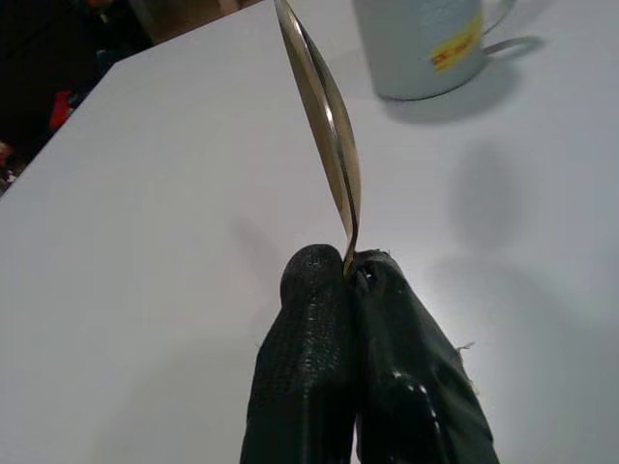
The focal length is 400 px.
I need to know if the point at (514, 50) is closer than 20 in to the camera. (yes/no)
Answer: Yes
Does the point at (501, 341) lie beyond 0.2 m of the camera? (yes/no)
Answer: No
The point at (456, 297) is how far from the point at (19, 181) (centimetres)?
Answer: ~46 cm
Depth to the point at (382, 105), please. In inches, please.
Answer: ~11 in
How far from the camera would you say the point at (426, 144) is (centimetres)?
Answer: ~23 cm
